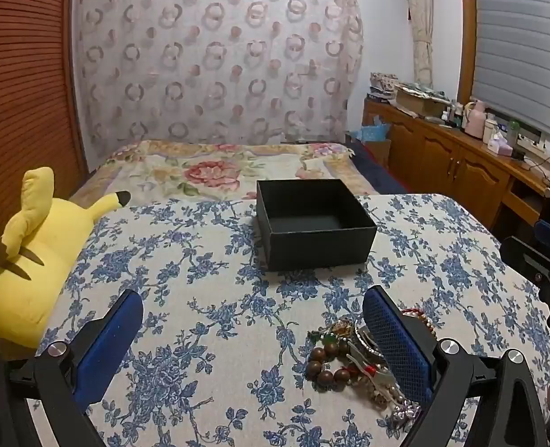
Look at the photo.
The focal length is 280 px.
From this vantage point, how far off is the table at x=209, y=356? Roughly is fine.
About 22 cm.
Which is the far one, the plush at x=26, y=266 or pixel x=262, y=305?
The plush at x=26, y=266.
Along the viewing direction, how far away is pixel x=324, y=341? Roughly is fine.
About 24 cm.
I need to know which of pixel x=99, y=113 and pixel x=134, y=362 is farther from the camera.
Pixel x=99, y=113.
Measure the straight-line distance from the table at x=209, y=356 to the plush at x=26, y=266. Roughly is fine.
About 45 cm.
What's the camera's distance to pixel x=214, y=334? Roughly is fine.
About 24 cm.
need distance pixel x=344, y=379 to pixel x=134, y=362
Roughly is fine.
About 19 cm.
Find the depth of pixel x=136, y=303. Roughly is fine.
About 10 cm.
